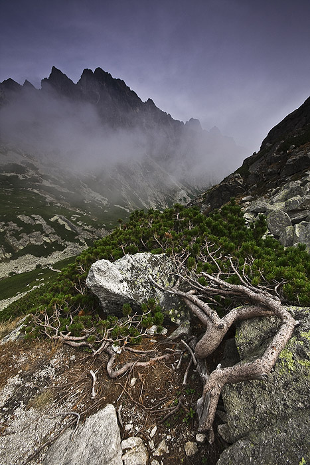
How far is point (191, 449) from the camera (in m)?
3.553
